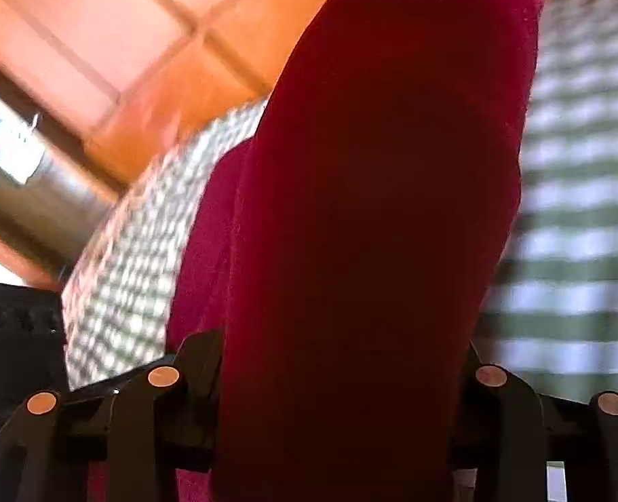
Which is nearest the camera out of the red cloth seen at (368, 218) and the spot at pixel (91, 371)? Tell me briefly. Looks like the red cloth seen at (368, 218).
The spot at pixel (446, 226) vs the spot at pixel (90, 336), which is nearer the lens? Tell me briefly. the spot at pixel (446, 226)
Does the spot at pixel (188, 417) sit beyond the 4 cm mark from the camera? Answer yes or no. yes
Estimate the camera's range to the spot at pixel (43, 375). Measure in centimetres. Answer in a sentence. It's 21 cm away.
Looking at this photo, what's the depth of the spot at pixel (121, 213)? Measure in centimetres. Answer in a sentence. It's roughly 79 cm from the lens.
Guess how far the spot at pixel (380, 409) is from the lens. Measure in centimetres. Answer in a sentence. It's about 7 cm away.
The red cloth seen at (368, 218) is how far from the spot at pixel (121, 213)? Measure in centimetres. Answer in a sentence. I get 81 cm.
If you measured straight from the spot at pixel (43, 375) to the spot at pixel (91, 371) with a ruler, what would you get? Measure in centimetres. Tell me briefly. 34 cm or so.
